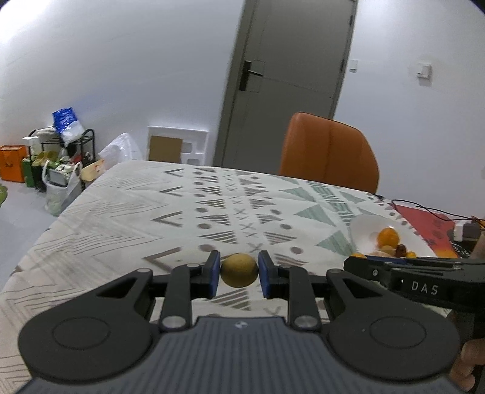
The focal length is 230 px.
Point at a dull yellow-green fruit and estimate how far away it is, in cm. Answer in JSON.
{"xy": [239, 270], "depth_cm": 12.7}
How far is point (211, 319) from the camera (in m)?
0.061
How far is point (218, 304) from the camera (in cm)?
21.3
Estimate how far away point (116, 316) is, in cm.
5.6
